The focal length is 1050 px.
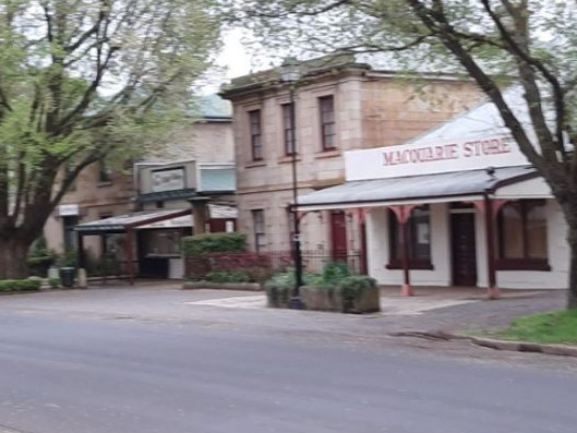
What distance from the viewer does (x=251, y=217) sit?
36.8 m

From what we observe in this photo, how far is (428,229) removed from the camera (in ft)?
96.6

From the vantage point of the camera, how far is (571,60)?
1708cm

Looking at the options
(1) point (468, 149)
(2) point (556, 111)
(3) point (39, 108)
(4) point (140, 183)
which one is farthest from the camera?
(4) point (140, 183)

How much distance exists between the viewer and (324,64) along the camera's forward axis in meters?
18.5

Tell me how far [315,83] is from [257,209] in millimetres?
5747

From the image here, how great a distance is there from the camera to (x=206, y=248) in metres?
34.3

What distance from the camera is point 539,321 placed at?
17.4m

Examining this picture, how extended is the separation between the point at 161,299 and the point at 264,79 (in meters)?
7.32

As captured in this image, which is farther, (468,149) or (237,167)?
(237,167)

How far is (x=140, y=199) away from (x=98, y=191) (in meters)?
4.76

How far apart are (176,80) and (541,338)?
18924 mm

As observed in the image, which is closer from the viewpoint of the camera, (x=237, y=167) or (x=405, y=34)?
(x=405, y=34)

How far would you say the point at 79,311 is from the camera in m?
26.1

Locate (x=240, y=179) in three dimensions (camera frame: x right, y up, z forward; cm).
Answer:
(-170, 131, 3697)

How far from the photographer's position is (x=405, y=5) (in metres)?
17.0

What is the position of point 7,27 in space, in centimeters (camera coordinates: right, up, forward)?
(-847, 568, 3105)

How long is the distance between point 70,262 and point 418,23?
3017 cm

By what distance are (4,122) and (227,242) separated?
8.20m

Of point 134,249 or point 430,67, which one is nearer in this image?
point 430,67

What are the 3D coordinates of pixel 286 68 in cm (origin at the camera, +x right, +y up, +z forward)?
(-4, 273, 1916)

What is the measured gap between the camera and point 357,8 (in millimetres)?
17464

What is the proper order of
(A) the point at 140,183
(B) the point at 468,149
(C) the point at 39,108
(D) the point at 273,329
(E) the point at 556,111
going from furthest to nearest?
(A) the point at 140,183, (C) the point at 39,108, (B) the point at 468,149, (D) the point at 273,329, (E) the point at 556,111
